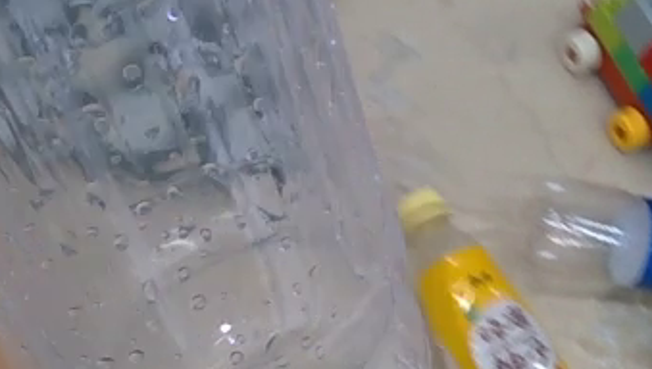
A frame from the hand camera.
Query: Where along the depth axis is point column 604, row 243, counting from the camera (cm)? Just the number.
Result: 50.0
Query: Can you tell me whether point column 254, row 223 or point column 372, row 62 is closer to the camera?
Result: point column 254, row 223
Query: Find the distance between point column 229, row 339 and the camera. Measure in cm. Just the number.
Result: 10.4
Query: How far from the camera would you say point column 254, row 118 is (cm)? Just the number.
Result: 10.0
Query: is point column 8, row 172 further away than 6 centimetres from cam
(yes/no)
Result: yes
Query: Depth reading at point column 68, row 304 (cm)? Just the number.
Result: 9.9
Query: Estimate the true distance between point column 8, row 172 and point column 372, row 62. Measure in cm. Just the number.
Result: 49.9
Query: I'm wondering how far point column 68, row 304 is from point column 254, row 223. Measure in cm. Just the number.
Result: 2.5
